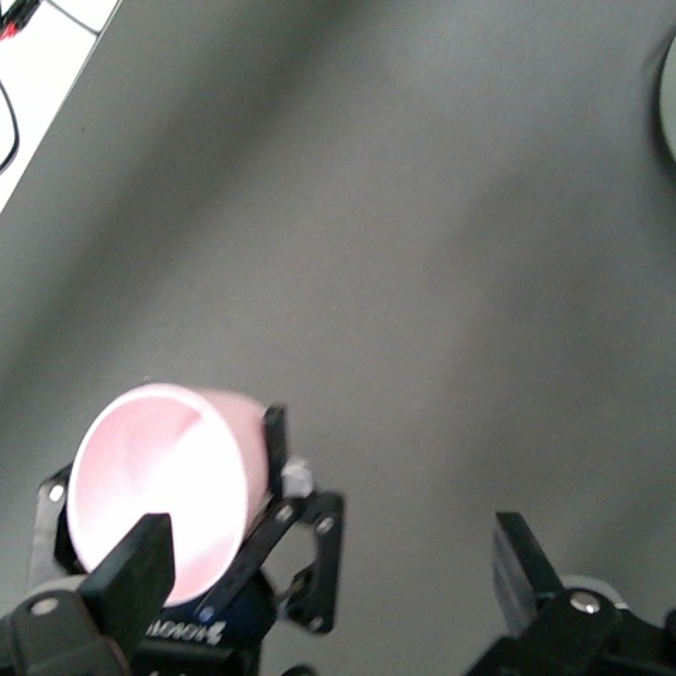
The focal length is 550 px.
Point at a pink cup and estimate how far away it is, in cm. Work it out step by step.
Pixel: (172, 449)
Edge pixels: (80, 446), (253, 521)
Size in the image = √((253 - 80)² + (521 - 446)²) = 189 px
Actual size ≈ 8.6 cm
Depth = focal length · actual size / size in the image = 550 · 8.6 / 189 = 25.0 cm
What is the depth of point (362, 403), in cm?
64.2
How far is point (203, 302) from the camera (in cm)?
62.9
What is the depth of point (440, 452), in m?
0.648
